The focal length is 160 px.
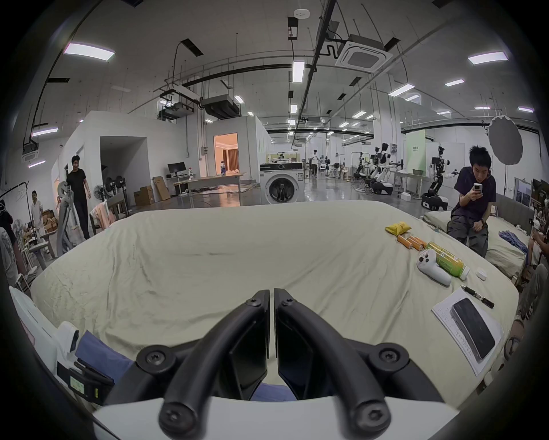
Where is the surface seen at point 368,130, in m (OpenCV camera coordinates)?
(5.031, -4.815, 6.895)

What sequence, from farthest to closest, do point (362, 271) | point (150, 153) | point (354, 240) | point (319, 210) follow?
point (150, 153) → point (319, 210) → point (354, 240) → point (362, 271)

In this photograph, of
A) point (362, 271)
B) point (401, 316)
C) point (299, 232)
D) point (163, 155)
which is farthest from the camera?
point (163, 155)

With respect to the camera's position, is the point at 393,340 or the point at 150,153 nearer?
the point at 393,340

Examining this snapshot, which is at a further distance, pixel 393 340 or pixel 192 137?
pixel 192 137

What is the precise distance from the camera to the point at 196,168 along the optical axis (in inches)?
239.10

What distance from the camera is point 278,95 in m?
7.010

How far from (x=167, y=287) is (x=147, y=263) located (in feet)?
0.551

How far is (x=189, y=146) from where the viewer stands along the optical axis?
5748mm

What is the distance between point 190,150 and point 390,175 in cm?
772.2

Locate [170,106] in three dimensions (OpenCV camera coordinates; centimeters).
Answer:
(-385.5, -418.8, 421.0)

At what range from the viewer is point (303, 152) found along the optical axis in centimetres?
718.2

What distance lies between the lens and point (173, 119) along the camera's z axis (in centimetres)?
515.7

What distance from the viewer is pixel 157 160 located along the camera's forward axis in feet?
14.921

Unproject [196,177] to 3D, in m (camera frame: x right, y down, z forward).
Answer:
(-3.299, -1.818, 6.157)

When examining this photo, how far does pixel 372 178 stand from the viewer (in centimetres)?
467.7

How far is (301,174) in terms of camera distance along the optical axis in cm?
208.2

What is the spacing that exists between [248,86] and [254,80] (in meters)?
0.757

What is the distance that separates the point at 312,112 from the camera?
7.193 meters

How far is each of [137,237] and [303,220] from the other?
31.82 inches

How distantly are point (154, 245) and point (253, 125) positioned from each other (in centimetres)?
696.5

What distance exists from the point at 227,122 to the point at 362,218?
725.8 centimetres

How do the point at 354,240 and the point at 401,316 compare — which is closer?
the point at 401,316
